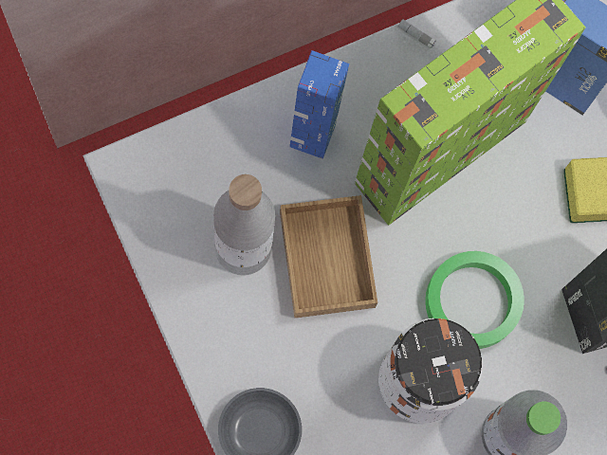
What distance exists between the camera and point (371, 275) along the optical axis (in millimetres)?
1510

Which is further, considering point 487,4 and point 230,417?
point 487,4

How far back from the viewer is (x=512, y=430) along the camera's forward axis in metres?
1.382

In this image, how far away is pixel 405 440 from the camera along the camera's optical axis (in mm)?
1498

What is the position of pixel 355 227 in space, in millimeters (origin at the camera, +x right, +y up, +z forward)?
(55, -1, 1548)

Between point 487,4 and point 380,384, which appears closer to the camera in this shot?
point 380,384

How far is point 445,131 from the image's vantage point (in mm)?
1287

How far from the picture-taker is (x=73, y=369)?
244.6cm

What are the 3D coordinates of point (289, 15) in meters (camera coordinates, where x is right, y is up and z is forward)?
(-0.023, 0.357, 2.433)

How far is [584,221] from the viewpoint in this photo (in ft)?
5.117

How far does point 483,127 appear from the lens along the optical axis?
1.413 metres

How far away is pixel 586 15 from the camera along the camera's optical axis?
4.716 feet

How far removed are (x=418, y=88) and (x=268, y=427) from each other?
40.8 cm

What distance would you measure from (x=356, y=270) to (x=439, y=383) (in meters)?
0.205

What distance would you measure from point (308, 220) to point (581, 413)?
0.352 m

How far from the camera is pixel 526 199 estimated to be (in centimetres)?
156.8

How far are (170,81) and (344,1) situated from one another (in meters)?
0.330

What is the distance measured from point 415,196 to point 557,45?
26.1 cm

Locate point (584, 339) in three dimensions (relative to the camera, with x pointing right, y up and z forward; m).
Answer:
(0.293, -0.117, 1.508)

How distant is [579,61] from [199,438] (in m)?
1.171
